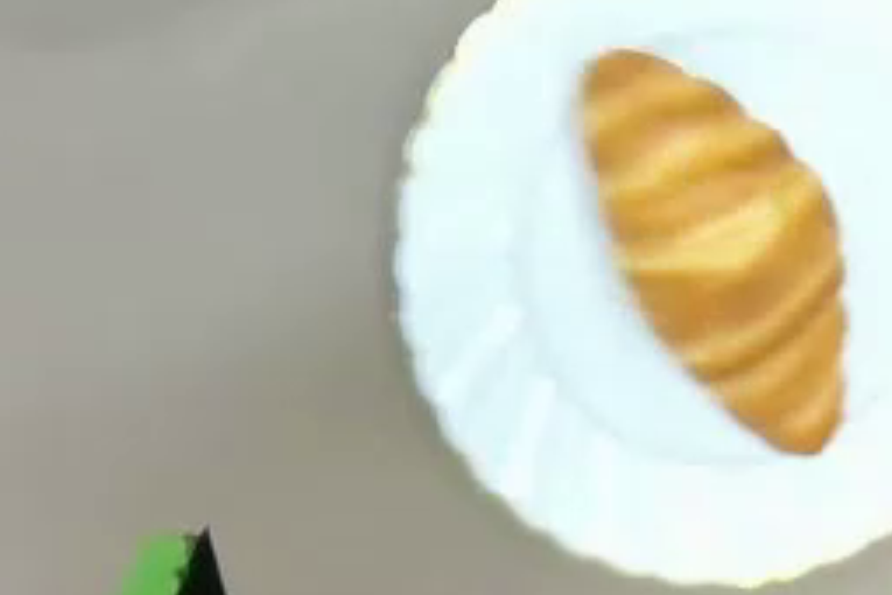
Query: If the croissant gets towed away from the middle of the image, which side goes last, left or right?
A) right
B) left
Result: B)
Query: Which side should I shove the croissant from, right or left, so it slides out of the frame across the more distant side edge?
A) right
B) left
Result: A)
